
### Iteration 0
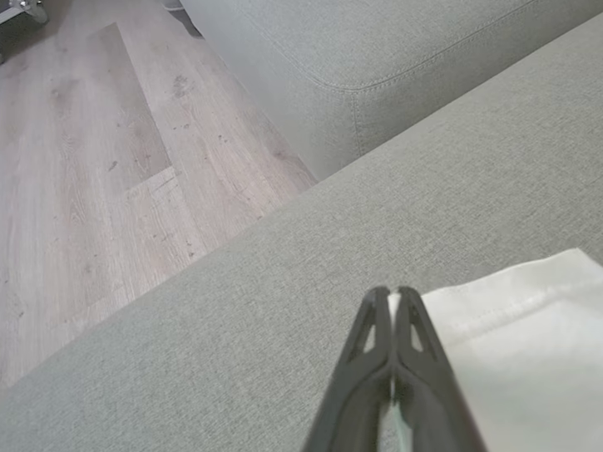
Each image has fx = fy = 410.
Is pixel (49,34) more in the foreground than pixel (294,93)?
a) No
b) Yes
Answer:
a
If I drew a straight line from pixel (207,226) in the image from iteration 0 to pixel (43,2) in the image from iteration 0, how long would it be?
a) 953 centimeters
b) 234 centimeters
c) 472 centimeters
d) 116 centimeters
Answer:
b
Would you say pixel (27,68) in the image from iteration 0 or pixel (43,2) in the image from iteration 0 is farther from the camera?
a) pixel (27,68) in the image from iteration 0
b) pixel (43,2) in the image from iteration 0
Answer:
b

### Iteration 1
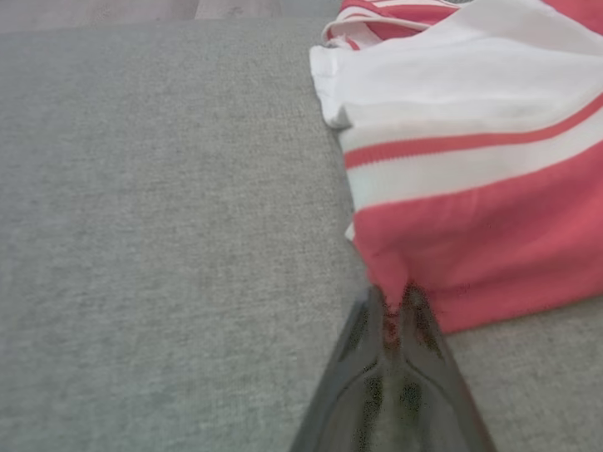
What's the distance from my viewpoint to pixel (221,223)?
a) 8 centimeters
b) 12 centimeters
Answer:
b
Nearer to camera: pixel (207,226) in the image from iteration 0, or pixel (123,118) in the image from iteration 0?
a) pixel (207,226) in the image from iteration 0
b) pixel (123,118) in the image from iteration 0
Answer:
a
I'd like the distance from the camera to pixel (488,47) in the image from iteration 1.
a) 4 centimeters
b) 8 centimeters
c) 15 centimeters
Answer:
c

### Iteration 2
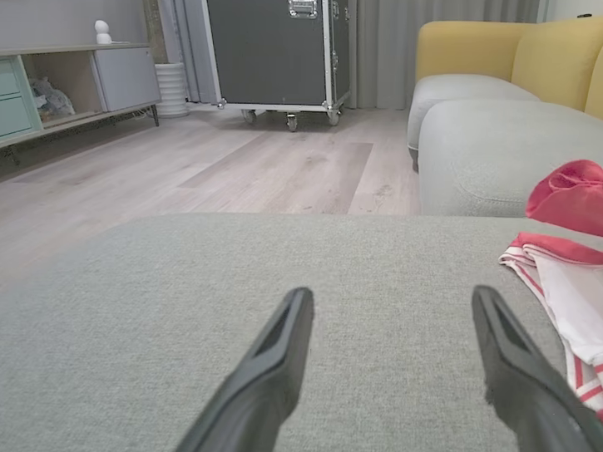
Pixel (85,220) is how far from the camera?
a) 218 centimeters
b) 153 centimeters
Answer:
b
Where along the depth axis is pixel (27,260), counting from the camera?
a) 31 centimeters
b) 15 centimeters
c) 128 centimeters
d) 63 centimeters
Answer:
c
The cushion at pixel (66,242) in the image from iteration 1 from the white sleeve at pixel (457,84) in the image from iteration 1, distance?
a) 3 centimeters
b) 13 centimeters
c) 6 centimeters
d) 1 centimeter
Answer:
b
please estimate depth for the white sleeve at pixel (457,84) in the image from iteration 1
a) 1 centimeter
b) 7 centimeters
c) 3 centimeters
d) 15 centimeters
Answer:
d
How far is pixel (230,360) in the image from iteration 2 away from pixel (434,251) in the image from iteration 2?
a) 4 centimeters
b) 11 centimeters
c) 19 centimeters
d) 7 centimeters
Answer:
c
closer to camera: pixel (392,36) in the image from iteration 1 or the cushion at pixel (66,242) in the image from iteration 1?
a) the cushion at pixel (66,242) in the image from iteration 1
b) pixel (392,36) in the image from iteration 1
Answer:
a
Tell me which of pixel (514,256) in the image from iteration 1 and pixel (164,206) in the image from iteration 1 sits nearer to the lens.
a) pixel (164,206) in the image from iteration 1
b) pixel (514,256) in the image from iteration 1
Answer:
b
